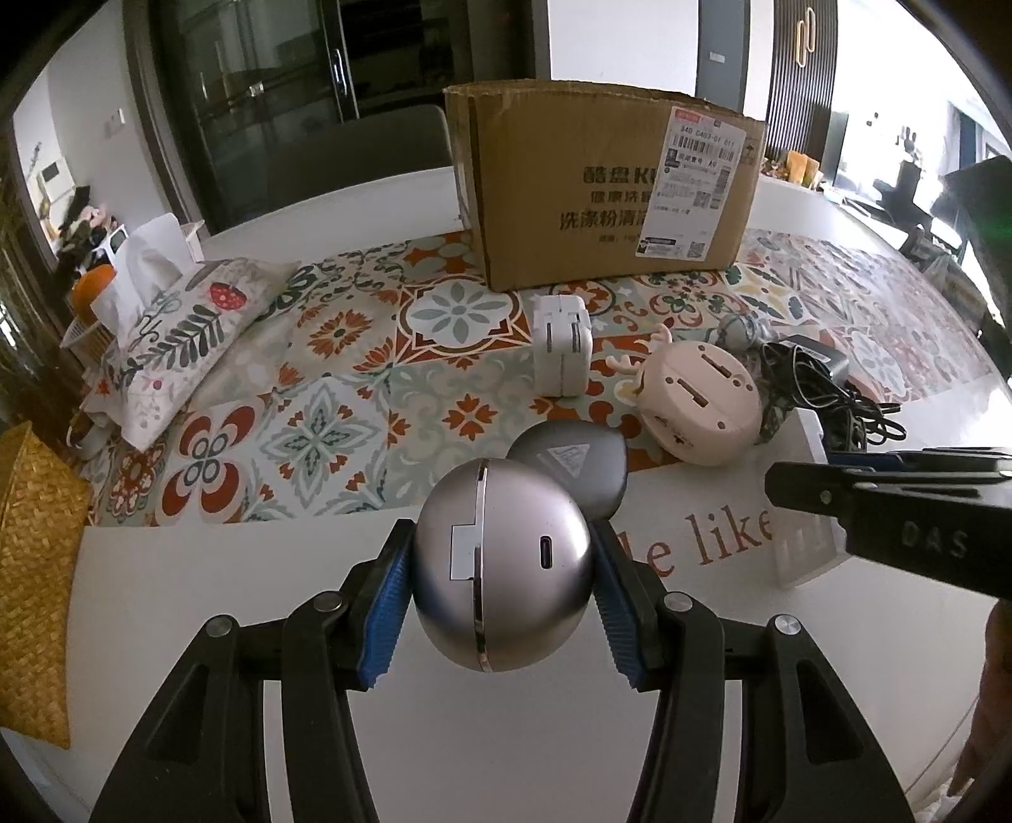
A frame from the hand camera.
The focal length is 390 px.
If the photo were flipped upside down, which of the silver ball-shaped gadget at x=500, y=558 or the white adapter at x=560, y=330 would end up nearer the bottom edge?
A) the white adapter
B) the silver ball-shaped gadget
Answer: A
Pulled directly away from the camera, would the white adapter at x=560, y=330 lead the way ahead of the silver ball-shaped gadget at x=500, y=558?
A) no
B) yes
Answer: B
